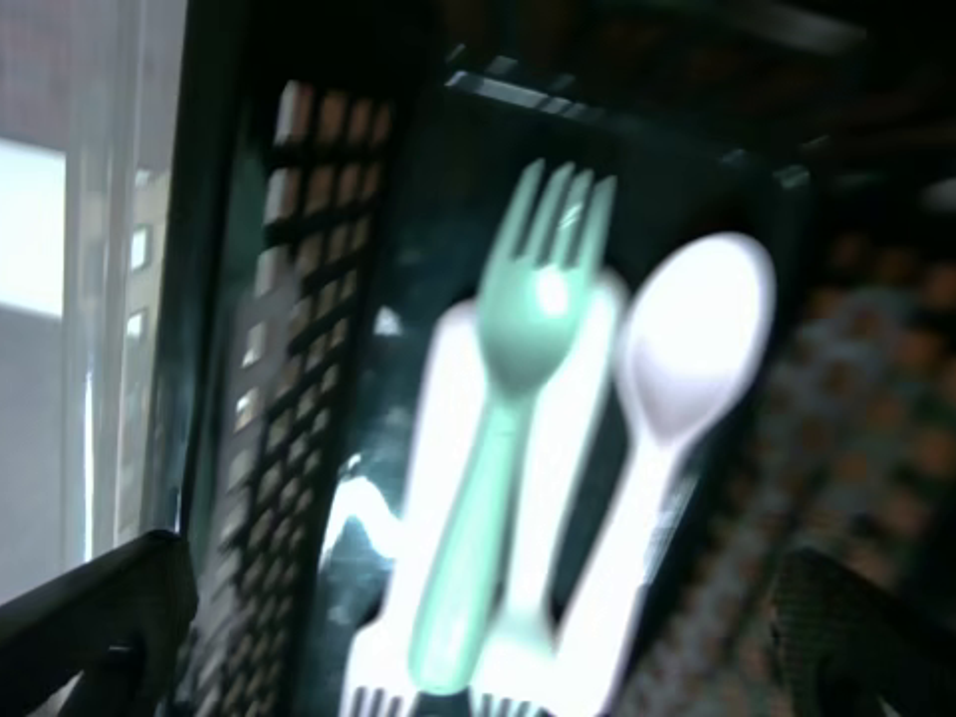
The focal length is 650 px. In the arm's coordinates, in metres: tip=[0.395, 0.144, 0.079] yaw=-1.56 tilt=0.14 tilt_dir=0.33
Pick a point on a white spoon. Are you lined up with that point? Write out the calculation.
White spoon: pixel (698, 321)
Where the gripper would land: (491, 409)
Gap right in the picture ≈ 0.049 m
Gap up in the picture ≈ 0.023 m
Picture right, in the arm's axes = (cos(yaw), sin(yaw)) = (cos(-1.56), sin(-1.56)) = (0.011, -1.000)
Picture up, in the arm's axes = (-sin(yaw), cos(yaw)) = (1.000, 0.011)
Move = gap right × picture right + gap up × picture up = 0.049 × (0.011, -1.000) + 0.023 × (1.000, 0.011) = (0.024, -0.049) m
Goal = tip + move = (0.395, 0.144) + (0.024, -0.049) = (0.419, 0.095) m
Distance to move = √(0.024² + (-0.049)²) = 0.055 m
Lined up (within 0.02 m)? 0.055 ≥ 0.02, so no
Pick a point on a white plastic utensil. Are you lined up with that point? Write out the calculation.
White plastic utensil: pixel (516, 658)
Where the gripper would land: (491, 409)
Gap right in the picture ≈ 0.009 m
Gap up in the picture ≈ -0.083 m
Picture right, in the arm's axes = (cos(yaw), sin(yaw)) = (cos(-1.56), sin(-1.56)) = (0.011, -1.000)
Picture up, in the arm's axes = (-sin(yaw), cos(yaw)) = (1.000, 0.011)
Move = gap right × picture right + gap up × picture up = 0.009 × (0.011, -1.000) + (-0.083) × (1.000, 0.011) = (-0.083, -0.010) m
Goal = tip + move = (0.395, 0.144) + (-0.083, -0.010) = (0.312, 0.134) m
Distance to move = √((-0.083)² + (-0.010)²) = 0.084 m
Lined up (within 0.02 m)? 0.084 ≥ 0.02, so no
